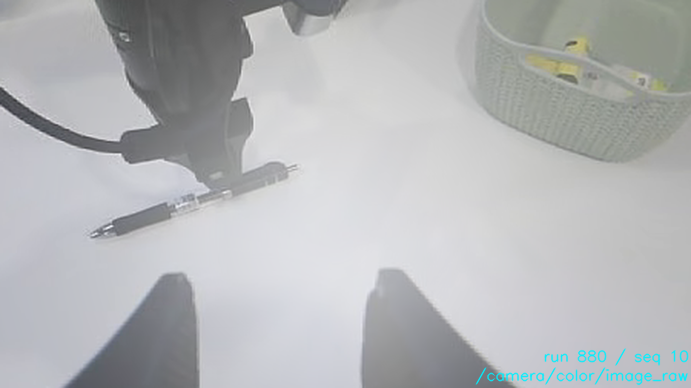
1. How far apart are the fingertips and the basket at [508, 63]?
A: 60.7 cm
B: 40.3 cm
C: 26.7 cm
B: 40.3 cm
